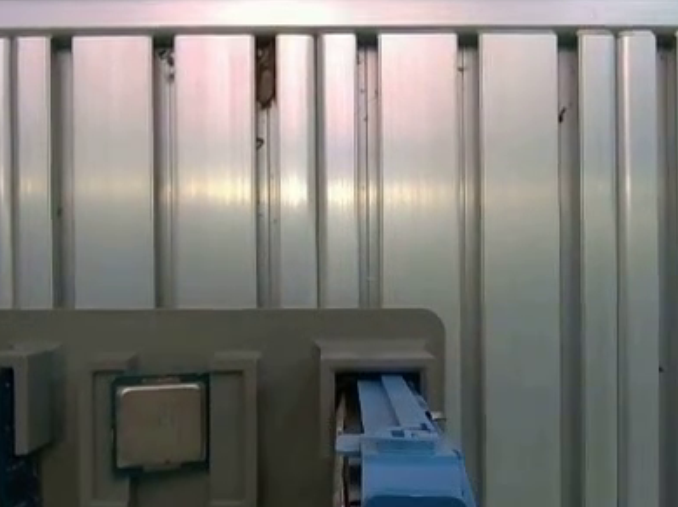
**Question:** Would a 10 mm slot accommodate the square metal-lidded chip widthwise? Yes or no?
**Answer:** no

**Question:** Camera distance of the square metal-lidded chip? (Unit: millimeters) Roughly is fine.
**Answer:** roughly 254 mm

